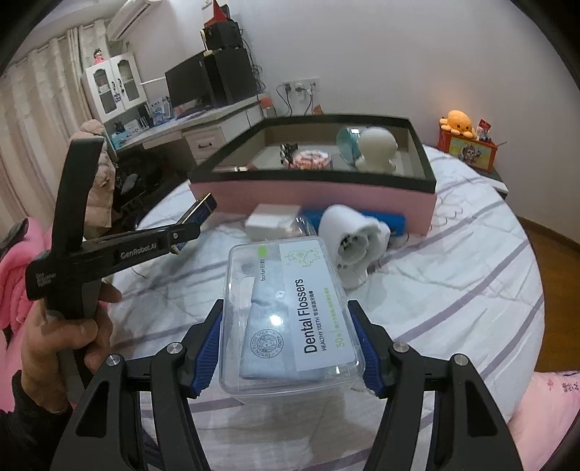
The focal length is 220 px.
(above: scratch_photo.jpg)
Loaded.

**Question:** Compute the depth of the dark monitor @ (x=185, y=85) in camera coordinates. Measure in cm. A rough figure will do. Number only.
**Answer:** 123

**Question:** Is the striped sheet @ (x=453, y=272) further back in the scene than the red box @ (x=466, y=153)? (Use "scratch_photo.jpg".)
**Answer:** No.

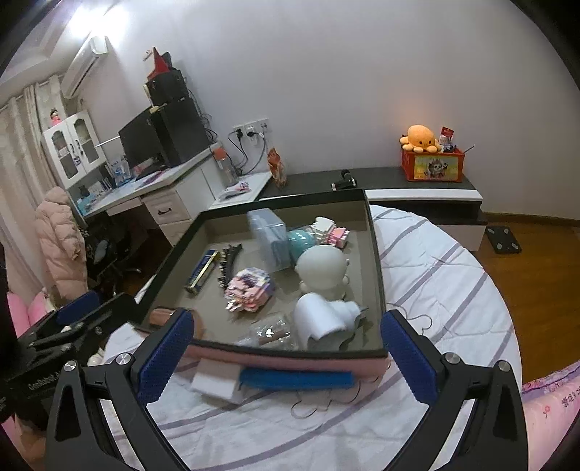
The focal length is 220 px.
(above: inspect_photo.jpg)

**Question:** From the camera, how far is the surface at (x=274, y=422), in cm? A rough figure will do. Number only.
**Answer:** 15

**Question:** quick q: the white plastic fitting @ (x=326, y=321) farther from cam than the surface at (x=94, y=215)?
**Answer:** No.

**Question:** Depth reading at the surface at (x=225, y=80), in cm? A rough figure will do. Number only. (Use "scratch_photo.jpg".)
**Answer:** 99

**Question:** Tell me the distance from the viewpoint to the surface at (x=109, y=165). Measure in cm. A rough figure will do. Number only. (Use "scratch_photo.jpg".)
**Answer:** 121

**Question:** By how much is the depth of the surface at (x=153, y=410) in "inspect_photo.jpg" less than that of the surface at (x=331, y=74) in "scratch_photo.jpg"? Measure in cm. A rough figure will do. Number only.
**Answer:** 84

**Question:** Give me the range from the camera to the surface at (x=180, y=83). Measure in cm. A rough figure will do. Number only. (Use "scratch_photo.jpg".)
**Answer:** 123

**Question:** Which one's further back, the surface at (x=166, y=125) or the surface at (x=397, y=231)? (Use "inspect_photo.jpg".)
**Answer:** surface at (x=166, y=125)

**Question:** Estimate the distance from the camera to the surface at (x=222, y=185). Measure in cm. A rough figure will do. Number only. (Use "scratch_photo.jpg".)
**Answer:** 25

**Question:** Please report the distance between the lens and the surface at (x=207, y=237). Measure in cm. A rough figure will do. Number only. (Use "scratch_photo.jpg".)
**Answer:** 25

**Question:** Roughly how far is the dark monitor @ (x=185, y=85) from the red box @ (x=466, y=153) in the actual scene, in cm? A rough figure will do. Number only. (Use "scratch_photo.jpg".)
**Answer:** 190

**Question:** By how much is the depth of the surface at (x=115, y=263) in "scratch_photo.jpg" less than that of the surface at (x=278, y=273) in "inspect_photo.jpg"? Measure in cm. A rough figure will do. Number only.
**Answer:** 18

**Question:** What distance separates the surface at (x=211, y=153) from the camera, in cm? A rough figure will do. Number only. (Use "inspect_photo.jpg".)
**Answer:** 126

